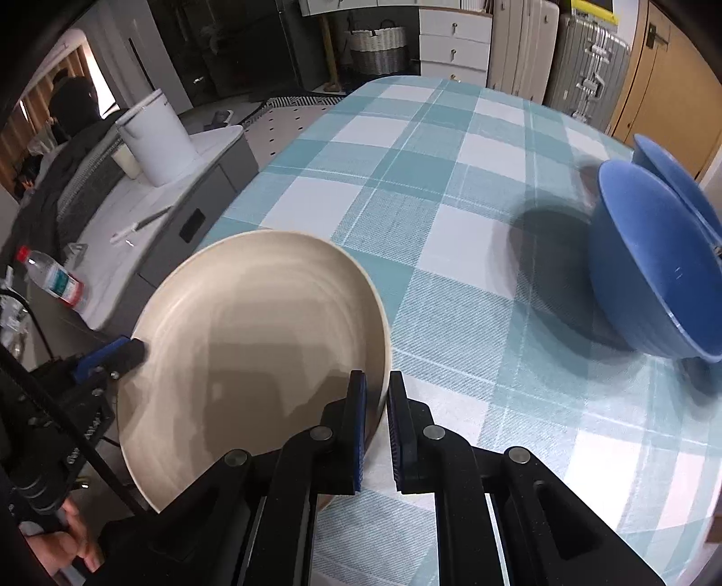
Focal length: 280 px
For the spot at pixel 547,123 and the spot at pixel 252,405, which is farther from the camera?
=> The farther one is the spot at pixel 547,123.
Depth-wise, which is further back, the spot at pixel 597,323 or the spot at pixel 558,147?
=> The spot at pixel 558,147 is the more distant one.
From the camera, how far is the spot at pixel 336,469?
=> The depth is 0.067 meters.
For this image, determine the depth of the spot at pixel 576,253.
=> Somewhere near 0.191 meters.
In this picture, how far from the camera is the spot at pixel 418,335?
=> Close to 0.176 meters.
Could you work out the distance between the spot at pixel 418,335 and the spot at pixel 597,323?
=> Somewhere around 0.147 meters.
